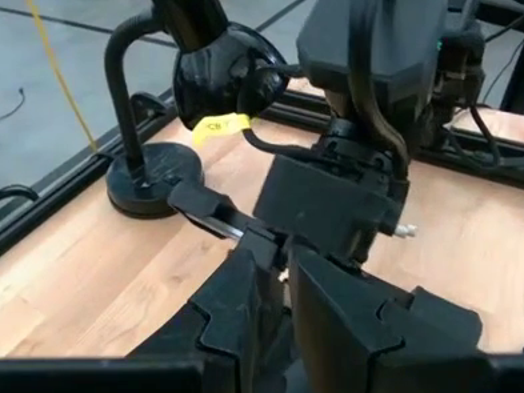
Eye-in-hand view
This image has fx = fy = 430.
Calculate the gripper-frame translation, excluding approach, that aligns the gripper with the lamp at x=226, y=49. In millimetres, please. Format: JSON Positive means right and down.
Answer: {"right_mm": -13, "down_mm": -36}
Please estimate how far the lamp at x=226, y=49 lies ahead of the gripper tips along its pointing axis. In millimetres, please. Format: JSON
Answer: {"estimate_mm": 340}
